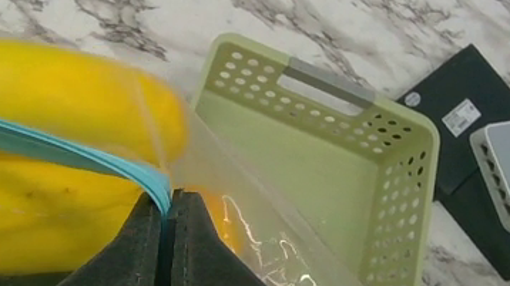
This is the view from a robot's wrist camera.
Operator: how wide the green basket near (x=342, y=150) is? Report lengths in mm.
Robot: That'd be about 123 mm.
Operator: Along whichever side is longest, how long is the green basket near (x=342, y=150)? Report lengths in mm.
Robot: Around 221 mm, longest side.
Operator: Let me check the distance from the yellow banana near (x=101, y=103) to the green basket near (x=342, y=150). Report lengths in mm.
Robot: 403 mm
